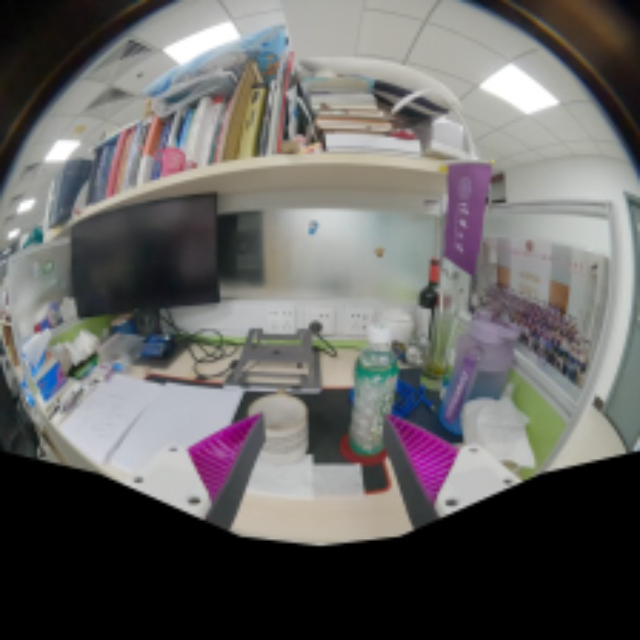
I need the actual distance from point [392, 227] to point [250, 178], not the on-screen one. Answer in a sentence. Answer: As the crow flies, point [392, 227] to point [250, 178] is 41.2 centimeters.
which of point [450, 204] and point [395, 227] does the camera see from farther away
Answer in a sentence. Answer: Given point [450, 204] and point [395, 227], the farther one from the lens is point [395, 227].
Which is farther from the spot the photo was taken from, point [250, 178] or point [392, 227]? Answer in a sentence. Answer: Of point [250, 178] and point [392, 227], the one sitting further away is point [392, 227].
Give the depth of point [267, 250] relative to the camera. Answer in a sentence. Answer: Measured from the camera, point [267, 250] is 70.3 centimeters away.
